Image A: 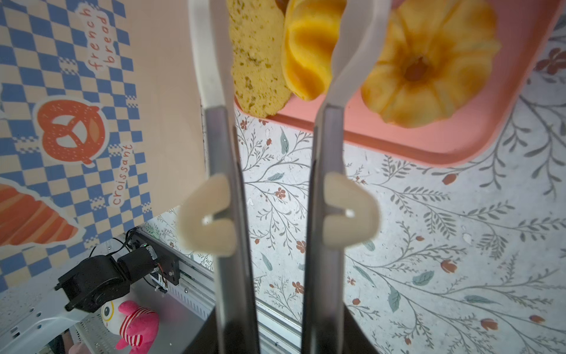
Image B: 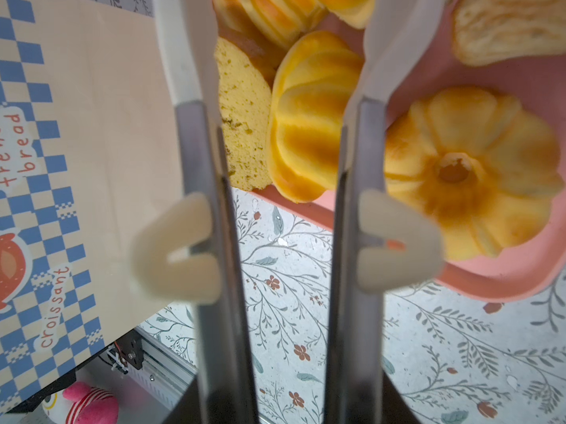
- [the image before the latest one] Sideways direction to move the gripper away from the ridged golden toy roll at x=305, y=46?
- Left
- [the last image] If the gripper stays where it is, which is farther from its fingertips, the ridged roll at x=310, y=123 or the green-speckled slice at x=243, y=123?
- The green-speckled slice
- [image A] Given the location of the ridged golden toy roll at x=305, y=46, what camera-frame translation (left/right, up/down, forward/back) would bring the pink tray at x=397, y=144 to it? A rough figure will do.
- Left by 9cm, then up by 6cm, then back by 4cm
